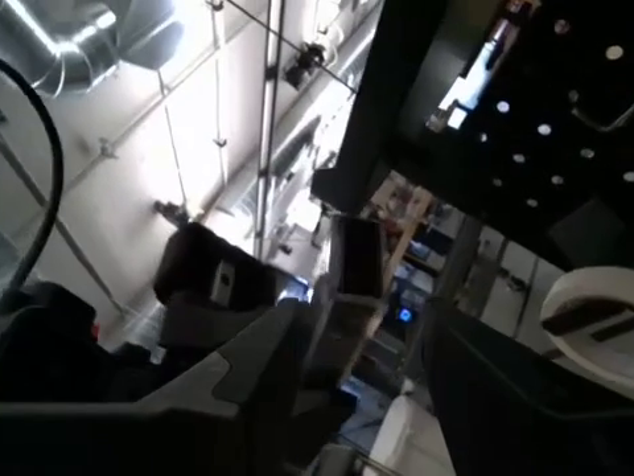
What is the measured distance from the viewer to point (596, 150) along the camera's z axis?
0.912ft

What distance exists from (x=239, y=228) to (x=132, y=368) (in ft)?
14.147

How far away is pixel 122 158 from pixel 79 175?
0.326 metres

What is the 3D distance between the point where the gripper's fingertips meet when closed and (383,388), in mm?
2489

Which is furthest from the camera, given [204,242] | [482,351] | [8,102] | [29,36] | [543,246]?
[8,102]

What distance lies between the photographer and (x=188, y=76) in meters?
3.023

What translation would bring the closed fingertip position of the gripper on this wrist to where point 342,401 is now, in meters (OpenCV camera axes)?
(-0.004, 0.029, 0.015)

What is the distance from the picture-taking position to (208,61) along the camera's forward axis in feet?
10.297

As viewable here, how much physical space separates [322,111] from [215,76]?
56.91 inches

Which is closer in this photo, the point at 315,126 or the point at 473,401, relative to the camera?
the point at 473,401

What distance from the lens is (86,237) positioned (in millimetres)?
2937

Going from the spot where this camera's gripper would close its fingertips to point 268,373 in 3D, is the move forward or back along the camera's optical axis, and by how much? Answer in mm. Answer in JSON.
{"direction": "back", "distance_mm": 37}

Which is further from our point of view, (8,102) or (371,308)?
(8,102)

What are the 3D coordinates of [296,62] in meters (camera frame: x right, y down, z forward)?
(-0.196, -1.681, 4.087)

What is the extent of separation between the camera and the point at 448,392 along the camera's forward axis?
0.298 feet

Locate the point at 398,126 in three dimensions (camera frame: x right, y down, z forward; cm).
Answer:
(4.6, -6.3, 23.8)

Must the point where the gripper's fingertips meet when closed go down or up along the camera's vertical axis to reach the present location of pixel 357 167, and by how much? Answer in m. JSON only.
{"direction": "up", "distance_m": 0.063}

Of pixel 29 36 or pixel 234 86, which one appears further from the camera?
pixel 234 86

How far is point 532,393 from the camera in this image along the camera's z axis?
0.060 meters

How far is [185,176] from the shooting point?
3.664 m

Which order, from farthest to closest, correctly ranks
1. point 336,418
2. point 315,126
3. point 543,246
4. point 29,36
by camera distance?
point 315,126, point 29,36, point 543,246, point 336,418

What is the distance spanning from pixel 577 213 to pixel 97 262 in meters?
3.392

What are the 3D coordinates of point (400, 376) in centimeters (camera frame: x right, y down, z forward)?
(43.5, 71.5, 219.4)

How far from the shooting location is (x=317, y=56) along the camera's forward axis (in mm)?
4157

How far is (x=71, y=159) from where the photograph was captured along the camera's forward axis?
99.30 inches

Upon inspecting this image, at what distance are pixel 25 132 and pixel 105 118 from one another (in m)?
0.562

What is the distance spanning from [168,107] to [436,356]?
3.250m
